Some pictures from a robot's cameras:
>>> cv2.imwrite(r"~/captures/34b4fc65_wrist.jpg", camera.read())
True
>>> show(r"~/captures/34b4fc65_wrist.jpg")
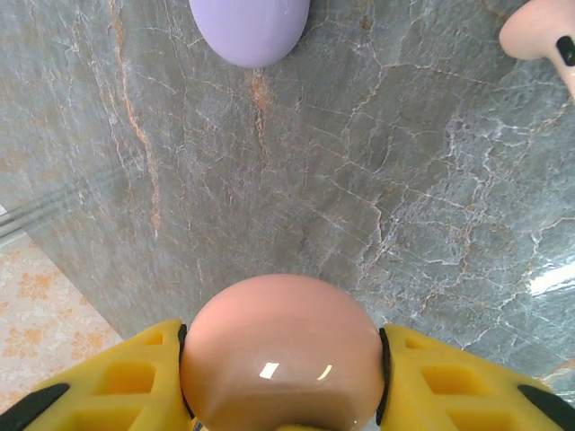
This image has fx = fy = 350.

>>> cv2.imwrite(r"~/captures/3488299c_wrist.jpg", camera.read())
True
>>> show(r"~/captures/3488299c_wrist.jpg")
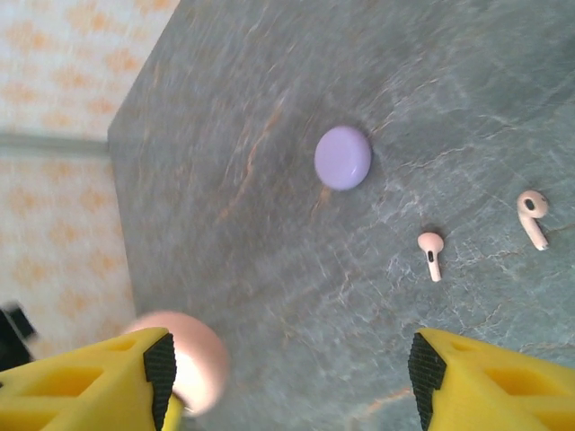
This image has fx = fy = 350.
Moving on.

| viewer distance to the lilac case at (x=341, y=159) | 26.6 cm |
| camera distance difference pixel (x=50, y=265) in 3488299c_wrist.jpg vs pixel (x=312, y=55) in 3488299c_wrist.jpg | 37.2 cm |
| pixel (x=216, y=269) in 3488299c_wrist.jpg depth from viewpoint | 44.9 cm |
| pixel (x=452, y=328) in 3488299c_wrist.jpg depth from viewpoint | 23.1 cm |
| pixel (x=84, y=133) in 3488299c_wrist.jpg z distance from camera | 74.9 cm |
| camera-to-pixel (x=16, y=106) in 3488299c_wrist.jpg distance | 61.8 cm |
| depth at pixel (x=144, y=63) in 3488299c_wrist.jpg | 58.7 cm |
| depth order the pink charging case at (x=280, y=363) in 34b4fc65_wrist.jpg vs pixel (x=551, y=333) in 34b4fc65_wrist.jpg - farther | pixel (x=551, y=333) in 34b4fc65_wrist.jpg |
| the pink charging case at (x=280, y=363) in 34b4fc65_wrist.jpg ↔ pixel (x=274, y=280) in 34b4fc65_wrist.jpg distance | 1.9 cm |
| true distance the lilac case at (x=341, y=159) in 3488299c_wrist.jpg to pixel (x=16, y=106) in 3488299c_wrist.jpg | 65.1 cm |
